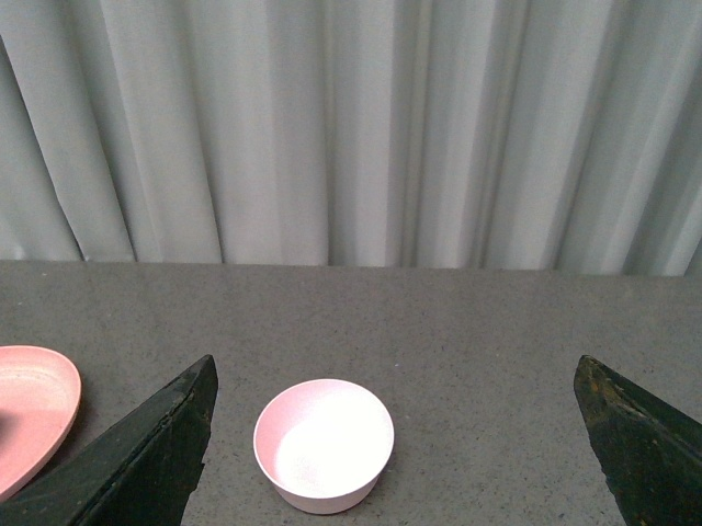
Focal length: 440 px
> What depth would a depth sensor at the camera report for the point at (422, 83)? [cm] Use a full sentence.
The point at (422, 83) lies at roughly 59.8 centimetres from the camera.
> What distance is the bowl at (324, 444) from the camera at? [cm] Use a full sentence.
The photo places the bowl at (324, 444) at a depth of 41.7 centimetres.
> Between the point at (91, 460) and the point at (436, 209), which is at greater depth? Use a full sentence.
In this photo, of the point at (91, 460) and the point at (436, 209), the more distant one is the point at (436, 209).
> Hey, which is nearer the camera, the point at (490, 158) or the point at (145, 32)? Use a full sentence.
Weighing the point at (490, 158) against the point at (145, 32) for camera distance, the nearer is the point at (145, 32).
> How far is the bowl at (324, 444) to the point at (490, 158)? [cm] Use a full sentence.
The distance from the bowl at (324, 444) to the point at (490, 158) is 46.8 centimetres.
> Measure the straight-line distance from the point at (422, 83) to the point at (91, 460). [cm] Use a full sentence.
Measured point to point, the point at (422, 83) and the point at (91, 460) are 61.7 centimetres apart.
